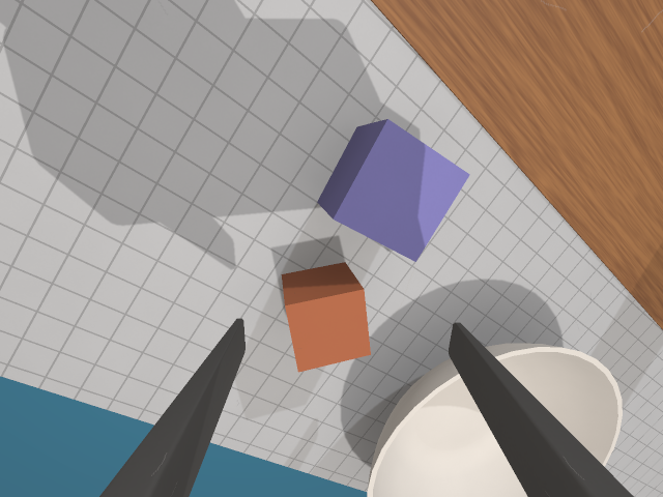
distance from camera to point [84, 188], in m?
0.134 metres
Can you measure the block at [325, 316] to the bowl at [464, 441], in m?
0.175 metres
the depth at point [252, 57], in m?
0.131 metres
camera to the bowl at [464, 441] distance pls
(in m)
0.226 metres
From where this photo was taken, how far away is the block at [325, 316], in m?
0.136 metres
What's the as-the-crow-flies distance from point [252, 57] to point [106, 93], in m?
0.061 metres
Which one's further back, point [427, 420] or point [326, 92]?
point [427, 420]
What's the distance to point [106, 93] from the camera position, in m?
0.125 metres
